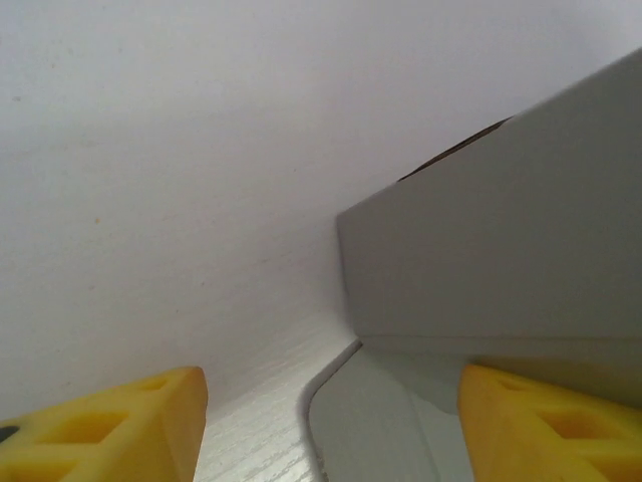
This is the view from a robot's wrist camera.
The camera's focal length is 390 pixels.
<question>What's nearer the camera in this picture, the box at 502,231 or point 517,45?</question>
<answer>The box at 502,231.</answer>
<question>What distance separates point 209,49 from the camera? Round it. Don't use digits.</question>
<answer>Twelve centimetres.</answer>
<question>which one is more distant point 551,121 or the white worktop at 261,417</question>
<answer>The white worktop at 261,417.</answer>
